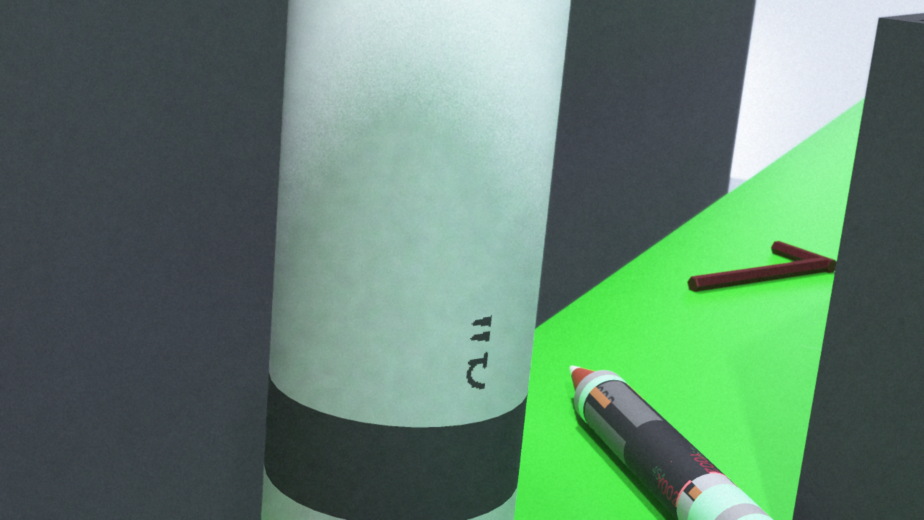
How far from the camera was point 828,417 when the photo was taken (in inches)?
11.16

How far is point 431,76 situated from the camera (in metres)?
0.232

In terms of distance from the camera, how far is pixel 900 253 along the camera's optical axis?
10.58 inches

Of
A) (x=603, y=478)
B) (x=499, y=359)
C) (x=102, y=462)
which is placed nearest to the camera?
(x=499, y=359)

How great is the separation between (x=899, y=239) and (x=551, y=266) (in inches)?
23.25

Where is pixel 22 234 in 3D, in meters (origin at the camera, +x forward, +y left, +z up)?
(0.403, 0.132, 0.008)

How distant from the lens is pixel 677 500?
11.92 inches

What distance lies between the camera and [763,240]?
22.87 inches

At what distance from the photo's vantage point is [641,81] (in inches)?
37.86

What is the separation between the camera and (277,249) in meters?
0.260

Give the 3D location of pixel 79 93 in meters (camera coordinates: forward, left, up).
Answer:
(0.414, 0.118, 0.051)

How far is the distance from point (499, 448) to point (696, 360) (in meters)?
0.173

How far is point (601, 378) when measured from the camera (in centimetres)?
35.7

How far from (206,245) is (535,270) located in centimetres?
25.9

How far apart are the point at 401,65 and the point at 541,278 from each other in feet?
2.029

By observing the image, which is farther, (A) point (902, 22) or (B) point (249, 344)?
(B) point (249, 344)

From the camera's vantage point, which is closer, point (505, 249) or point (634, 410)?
point (505, 249)
